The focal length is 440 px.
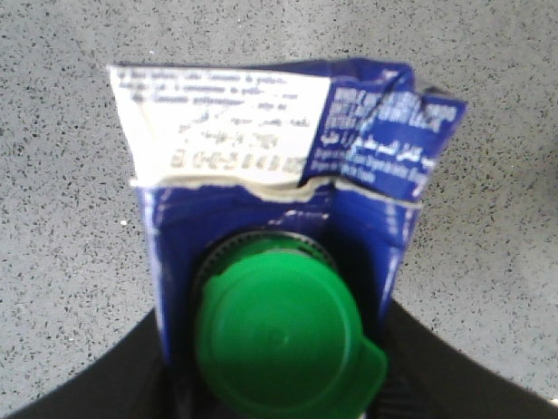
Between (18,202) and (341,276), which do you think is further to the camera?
(18,202)

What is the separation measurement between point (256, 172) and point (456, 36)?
11.69 inches

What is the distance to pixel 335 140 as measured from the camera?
7.9 cm

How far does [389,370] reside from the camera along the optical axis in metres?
0.083

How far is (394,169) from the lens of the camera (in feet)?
0.253

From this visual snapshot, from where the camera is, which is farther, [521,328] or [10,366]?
[521,328]

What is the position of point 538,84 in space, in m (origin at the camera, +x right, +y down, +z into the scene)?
(0.189, -0.091, 0.320)

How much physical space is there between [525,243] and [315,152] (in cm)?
28.1

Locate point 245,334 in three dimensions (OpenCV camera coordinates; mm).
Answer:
(-6, 21, 77)

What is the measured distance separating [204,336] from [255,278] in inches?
0.52

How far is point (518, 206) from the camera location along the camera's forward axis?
309 millimetres

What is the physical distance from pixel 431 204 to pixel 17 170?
0.266m

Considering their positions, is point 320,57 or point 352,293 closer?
point 352,293

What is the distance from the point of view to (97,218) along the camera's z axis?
0.916 ft

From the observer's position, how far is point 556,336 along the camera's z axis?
304mm

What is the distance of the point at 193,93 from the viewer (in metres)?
0.068

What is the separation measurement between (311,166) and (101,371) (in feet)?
0.160

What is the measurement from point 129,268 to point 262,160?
8.85 inches

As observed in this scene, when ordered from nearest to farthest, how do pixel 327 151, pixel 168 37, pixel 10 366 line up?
pixel 327 151, pixel 10 366, pixel 168 37

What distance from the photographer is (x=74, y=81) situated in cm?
28.4

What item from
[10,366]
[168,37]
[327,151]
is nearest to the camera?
[327,151]

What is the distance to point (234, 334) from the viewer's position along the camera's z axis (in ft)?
0.252

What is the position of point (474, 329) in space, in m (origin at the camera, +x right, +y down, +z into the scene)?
(0.129, 0.079, 0.299)
